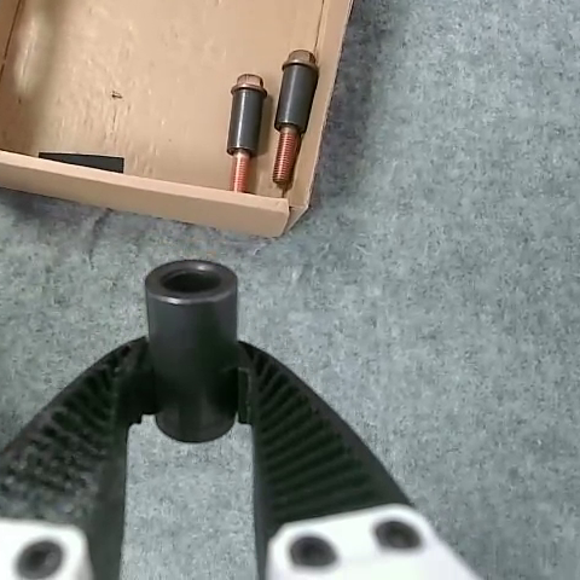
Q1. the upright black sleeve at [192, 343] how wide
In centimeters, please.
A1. 2.1 cm

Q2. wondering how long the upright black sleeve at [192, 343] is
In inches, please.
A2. 1.7 in

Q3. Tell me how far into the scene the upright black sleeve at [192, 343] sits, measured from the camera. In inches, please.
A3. 4.7 in

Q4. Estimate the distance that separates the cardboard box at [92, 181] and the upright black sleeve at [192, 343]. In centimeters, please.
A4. 16.3 cm

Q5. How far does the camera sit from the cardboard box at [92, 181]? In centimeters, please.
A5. 26.1 cm

